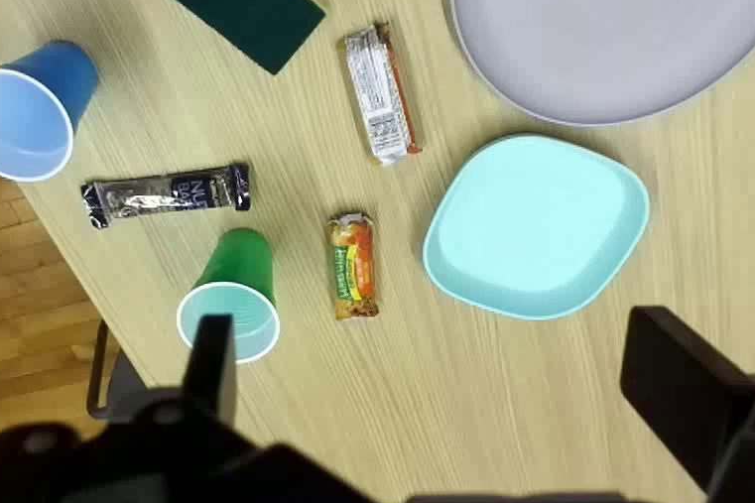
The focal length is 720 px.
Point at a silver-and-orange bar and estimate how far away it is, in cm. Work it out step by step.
Position in the image: (381, 93)
Opposite edges: (361, 30), (395, 162)
Size in the image = √((395 − 361)² + (162 − 30)²) = 136 px
Real size ≈ 12.0 cm
Distance = focal length × real size / size in the image = 720 × 12.0 / 136 = 63.5 cm
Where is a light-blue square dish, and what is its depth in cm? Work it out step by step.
Position in the image: (535, 227)
Opposite edges: (448, 189), (620, 268)
Size in the image = √((620 − 448)² + (268 − 189)²) = 189 px
Real size ≈ 18.3 cm
Distance = focal length × real size / size in the image = 720 × 18.3 / 189 = 69.7 cm
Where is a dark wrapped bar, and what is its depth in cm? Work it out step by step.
Position in the image: (167, 194)
Opposite edges: (85, 206), (250, 185)
Size in the image = √((250 − 85)² + (206 − 185)²) = 166 px
Real size ≈ 16.5 cm
Distance = focal length × real size / size in the image = 720 × 16.5 / 166 = 71.6 cm
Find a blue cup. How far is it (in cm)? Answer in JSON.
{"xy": [55, 87], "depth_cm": 55.3}
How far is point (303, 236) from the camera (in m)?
0.73
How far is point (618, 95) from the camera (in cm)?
62.3
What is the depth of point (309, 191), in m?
0.70
